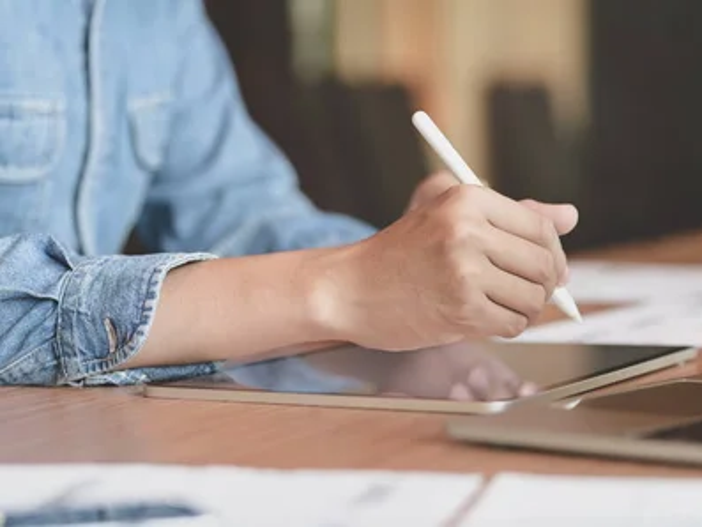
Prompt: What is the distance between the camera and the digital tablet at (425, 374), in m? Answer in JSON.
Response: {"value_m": 1.30}

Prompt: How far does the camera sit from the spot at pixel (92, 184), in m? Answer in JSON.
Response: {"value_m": 1.70}

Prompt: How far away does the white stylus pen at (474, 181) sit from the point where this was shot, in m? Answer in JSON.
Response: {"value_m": 1.33}

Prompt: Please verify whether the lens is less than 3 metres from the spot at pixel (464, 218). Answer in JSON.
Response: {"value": true}

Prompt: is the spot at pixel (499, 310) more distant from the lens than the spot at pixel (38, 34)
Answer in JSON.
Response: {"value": false}

